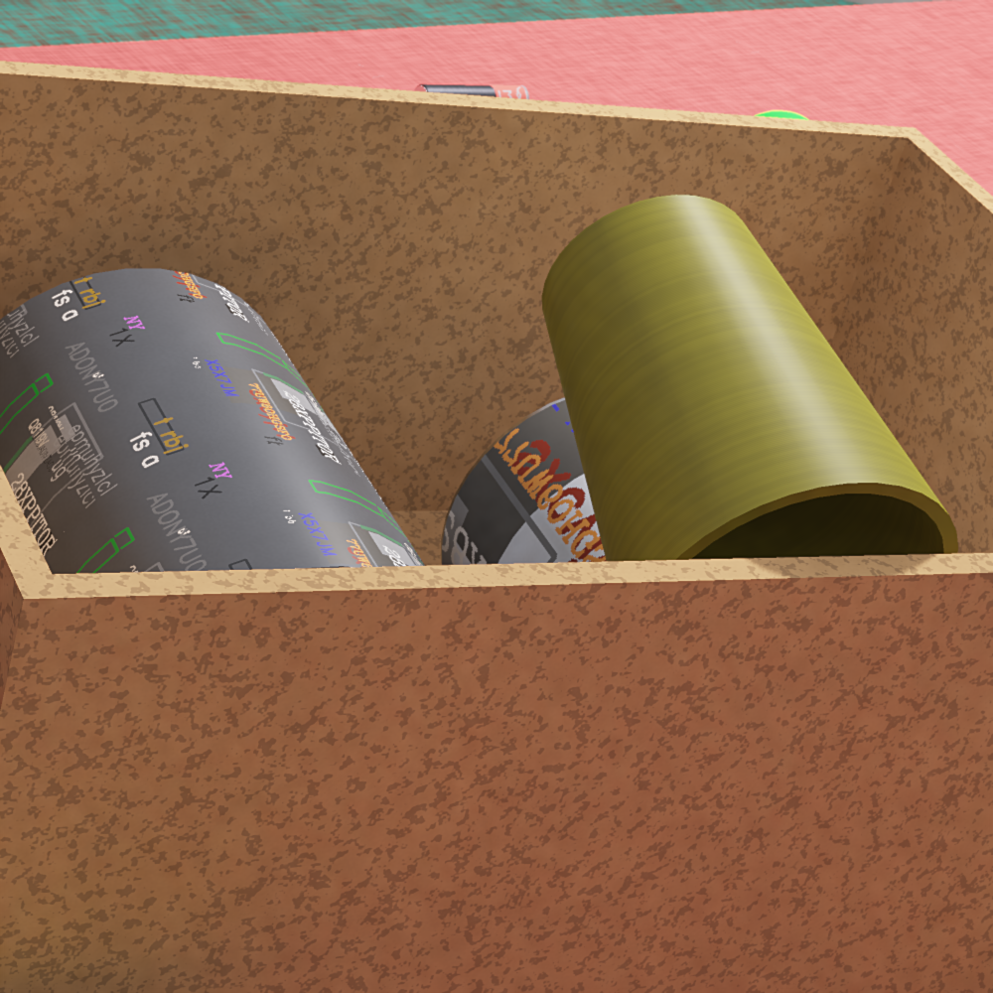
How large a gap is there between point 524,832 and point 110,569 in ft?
0.314

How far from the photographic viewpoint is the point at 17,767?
0.426 meters

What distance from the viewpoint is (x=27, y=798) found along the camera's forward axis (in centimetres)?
43.1

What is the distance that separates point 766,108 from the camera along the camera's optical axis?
1027mm

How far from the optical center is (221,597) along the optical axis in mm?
423

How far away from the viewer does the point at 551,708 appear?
47.0cm

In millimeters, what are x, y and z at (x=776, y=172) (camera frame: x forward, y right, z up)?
(676, 72, 84)

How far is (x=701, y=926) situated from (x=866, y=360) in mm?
226

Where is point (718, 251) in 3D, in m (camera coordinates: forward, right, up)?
(0.534, 0.045, 0.050)

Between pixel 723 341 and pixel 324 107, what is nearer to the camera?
pixel 723 341

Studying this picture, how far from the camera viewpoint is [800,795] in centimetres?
51.2

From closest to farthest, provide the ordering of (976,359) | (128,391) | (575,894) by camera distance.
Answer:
(575,894) → (128,391) → (976,359)

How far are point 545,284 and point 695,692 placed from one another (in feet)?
0.365

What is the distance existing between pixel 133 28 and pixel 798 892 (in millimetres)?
2269

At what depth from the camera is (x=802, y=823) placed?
51.8 cm

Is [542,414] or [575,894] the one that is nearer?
[575,894]

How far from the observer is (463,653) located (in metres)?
0.453

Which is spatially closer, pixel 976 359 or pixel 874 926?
pixel 874 926

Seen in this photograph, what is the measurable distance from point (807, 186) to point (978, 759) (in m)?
0.205

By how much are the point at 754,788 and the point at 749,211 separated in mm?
218

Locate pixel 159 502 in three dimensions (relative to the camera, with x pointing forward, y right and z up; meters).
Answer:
(0.513, -0.066, -0.001)

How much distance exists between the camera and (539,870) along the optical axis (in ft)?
1.619

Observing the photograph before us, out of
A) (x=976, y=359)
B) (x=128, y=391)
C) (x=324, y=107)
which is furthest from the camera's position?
(x=976, y=359)
